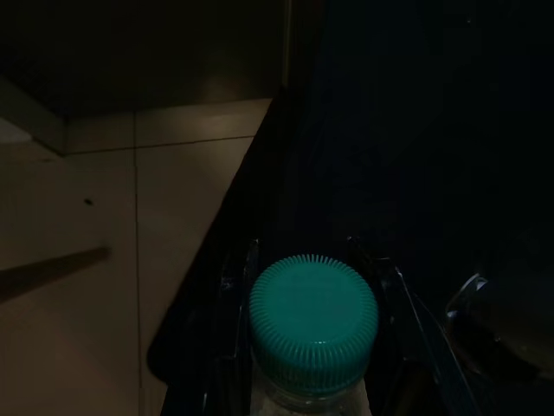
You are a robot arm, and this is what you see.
Query: How far is the ribbed teal cap located at x=313, y=314 from where the picture was taken?
1) 1.4 in
2) 2.7 in
Result: 2) 2.7 in
Query: Please tell me the depth of the point at x=396, y=295 as seen from the camera.
1) 0.9 in
2) 1.6 in
3) 3.1 in
Result: 3) 3.1 in
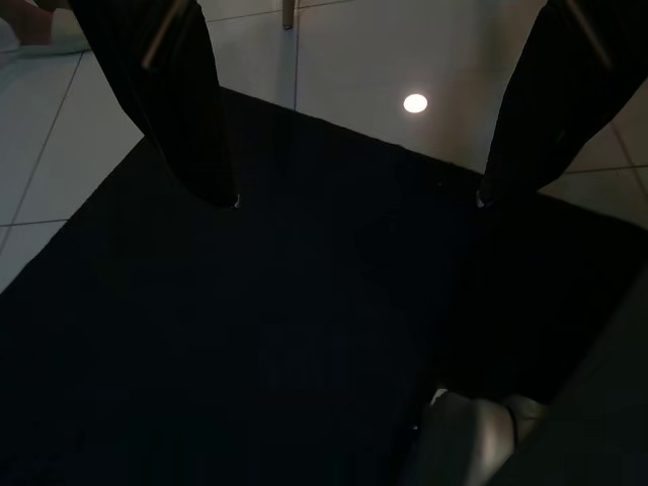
Query: How far is the point at x=504, y=163 from where the picture was taken?
1) 6.5 in
2) 4.0 in
3) 10.5 in
Result: 2) 4.0 in
Query: Please tell me the depth of the point at x=502, y=178 as seen from the camera.
1) 8.8 in
2) 4.0 in
3) 0.8 in
4) 1.8 in
Result: 2) 4.0 in
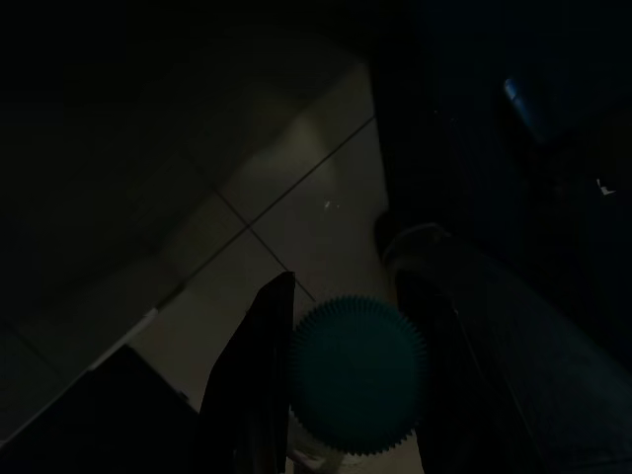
Query: How far is the round teal spiky ball located at x=357, y=367 from where the picture was taken?
1) 9.3 in
2) 16.4 in
3) 3.0 in
4) 5.3 in
Result: 3) 3.0 in
Query: Please tell me the depth of the point at x=350, y=438 as seen from the camera.
1) 0.4 in
2) 1.6 in
3) 0.8 in
4) 3.2 in
Result: 4) 3.2 in
